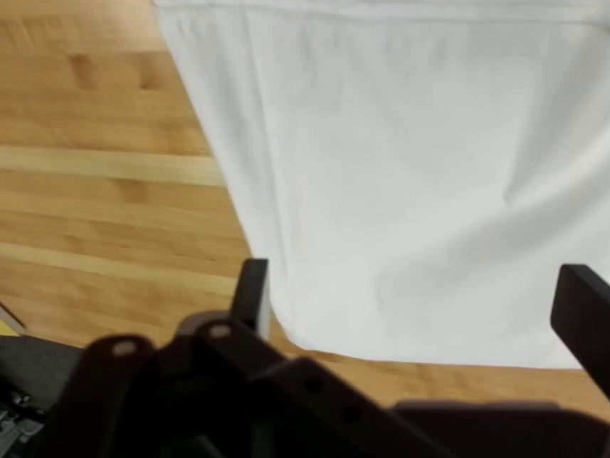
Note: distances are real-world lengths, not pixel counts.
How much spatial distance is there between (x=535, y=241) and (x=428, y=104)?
11.4cm

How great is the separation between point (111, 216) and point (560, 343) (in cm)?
36.6

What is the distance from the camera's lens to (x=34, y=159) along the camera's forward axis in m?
0.435

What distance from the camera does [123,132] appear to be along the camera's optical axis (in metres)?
0.379

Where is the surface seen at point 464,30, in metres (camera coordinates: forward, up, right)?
(0.245, 0.094, 0.076)

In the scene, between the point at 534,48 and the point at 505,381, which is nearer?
the point at 534,48

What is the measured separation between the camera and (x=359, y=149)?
1.027 ft

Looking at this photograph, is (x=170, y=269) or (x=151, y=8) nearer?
(x=151, y=8)

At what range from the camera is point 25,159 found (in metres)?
0.439

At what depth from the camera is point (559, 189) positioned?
28.9 cm

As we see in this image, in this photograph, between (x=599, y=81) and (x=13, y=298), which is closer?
(x=599, y=81)

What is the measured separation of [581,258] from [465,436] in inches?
10.57

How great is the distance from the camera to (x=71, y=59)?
1.139ft

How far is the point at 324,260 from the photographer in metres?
0.387

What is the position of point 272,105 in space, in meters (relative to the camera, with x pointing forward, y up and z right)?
(0.311, 0.074, -0.019)

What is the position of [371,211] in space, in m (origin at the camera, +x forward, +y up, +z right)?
(0.345, 0.012, 0.044)

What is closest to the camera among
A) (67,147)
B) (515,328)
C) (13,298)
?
(515,328)

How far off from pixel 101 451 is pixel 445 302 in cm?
31.7

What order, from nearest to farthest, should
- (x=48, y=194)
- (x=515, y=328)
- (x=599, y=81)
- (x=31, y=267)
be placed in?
1. (x=599, y=81)
2. (x=515, y=328)
3. (x=48, y=194)
4. (x=31, y=267)

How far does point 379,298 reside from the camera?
1.266 feet

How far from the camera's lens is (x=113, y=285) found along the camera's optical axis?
542 mm

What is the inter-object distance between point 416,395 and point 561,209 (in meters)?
0.274

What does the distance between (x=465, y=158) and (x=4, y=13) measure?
0.304 metres
